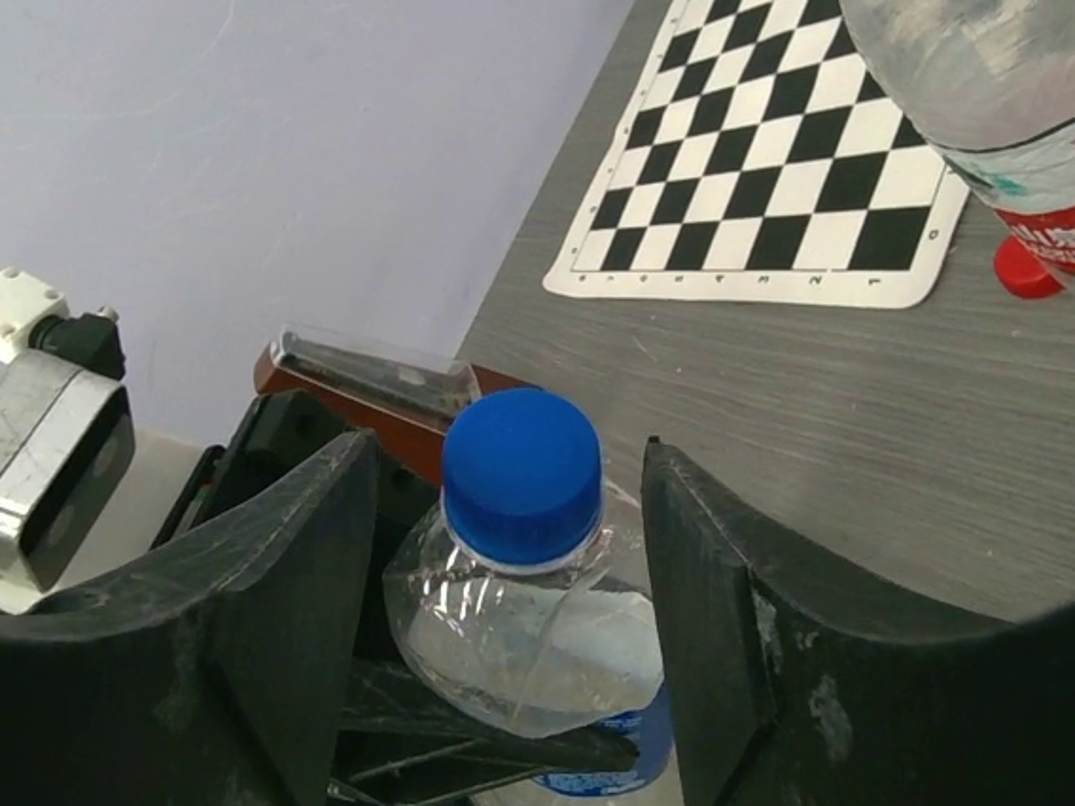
Q1. Is it wrong to say that the blue cap at (519, 441) sits left of the bottle at (986, 4) from the camera's point of view?
A1. no

Q2. If a caption for this image read 'the bottle at (986, 4) is on the right, the blue cap at (519, 441) is on the left', would the caption contain an error?
A2. no

Q3. If you crop this photo a little at a time from the bottom edge, which of the blue cap at (519, 441) or the bottle at (986, 4) gets cut off first?
A3. the blue cap

